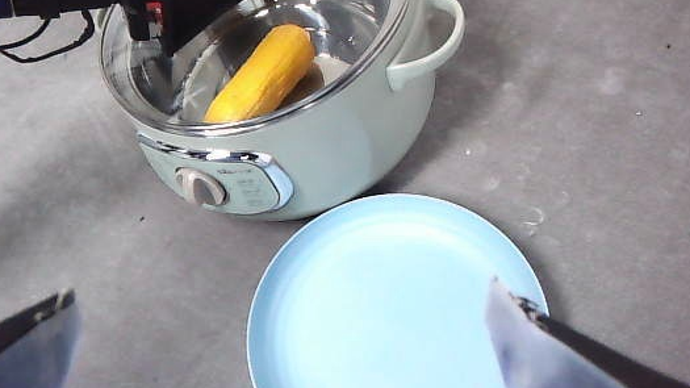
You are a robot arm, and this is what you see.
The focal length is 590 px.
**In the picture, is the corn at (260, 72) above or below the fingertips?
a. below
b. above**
b

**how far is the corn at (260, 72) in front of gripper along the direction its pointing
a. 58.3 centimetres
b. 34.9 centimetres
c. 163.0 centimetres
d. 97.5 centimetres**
b

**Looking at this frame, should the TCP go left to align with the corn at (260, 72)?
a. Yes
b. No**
a

